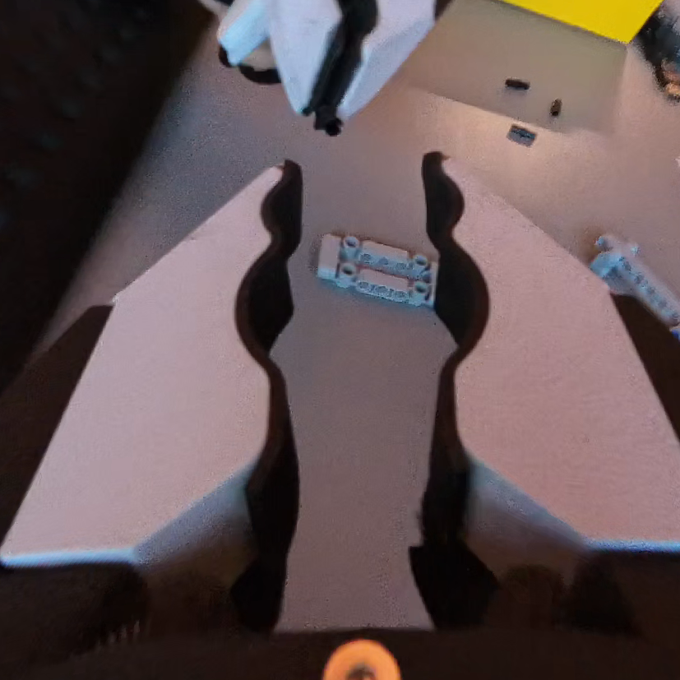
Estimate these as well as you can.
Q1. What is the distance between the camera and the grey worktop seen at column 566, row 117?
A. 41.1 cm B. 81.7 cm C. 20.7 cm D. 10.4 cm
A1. A.

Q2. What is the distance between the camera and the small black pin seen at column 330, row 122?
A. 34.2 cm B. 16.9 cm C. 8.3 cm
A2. B.

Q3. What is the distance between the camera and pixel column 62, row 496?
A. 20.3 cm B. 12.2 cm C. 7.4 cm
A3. C.

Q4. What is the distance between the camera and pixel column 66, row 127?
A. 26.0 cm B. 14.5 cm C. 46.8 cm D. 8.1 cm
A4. A.

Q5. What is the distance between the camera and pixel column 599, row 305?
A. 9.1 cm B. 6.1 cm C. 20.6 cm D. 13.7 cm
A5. A.

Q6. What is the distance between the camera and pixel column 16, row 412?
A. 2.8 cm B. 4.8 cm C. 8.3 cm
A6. C.

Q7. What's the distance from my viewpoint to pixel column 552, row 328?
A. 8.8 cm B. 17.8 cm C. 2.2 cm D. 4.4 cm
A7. A.

